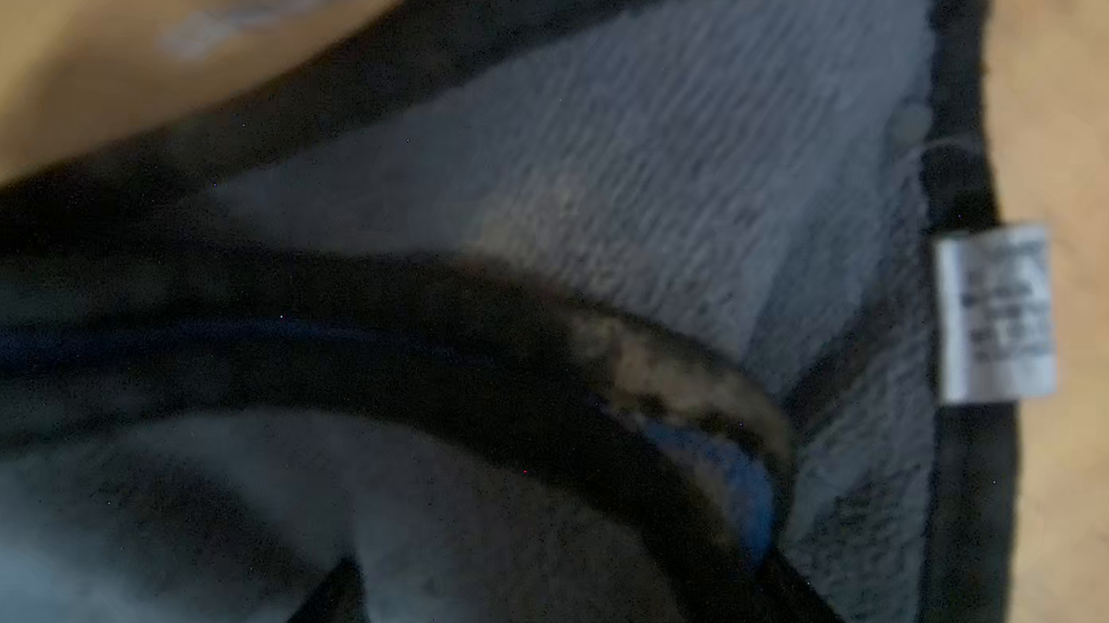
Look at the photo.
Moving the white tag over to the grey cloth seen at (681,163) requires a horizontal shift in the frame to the left.
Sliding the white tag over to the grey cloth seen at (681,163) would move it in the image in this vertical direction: up.
